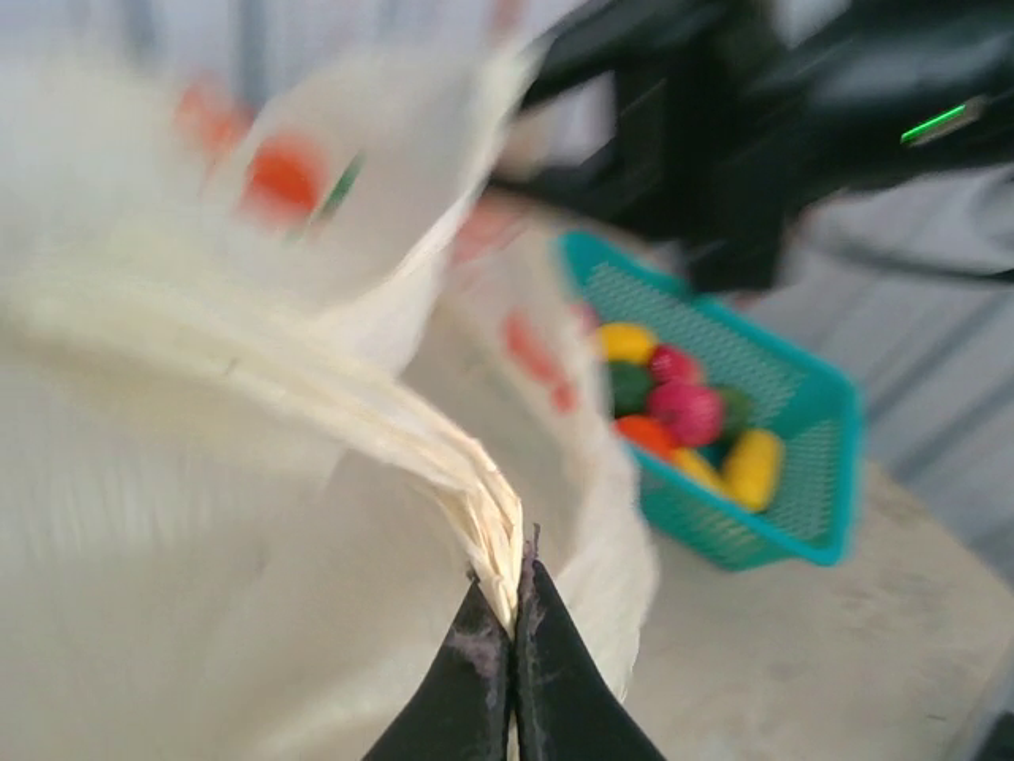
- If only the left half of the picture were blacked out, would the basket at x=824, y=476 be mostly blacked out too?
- no
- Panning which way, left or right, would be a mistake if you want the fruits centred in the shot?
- left
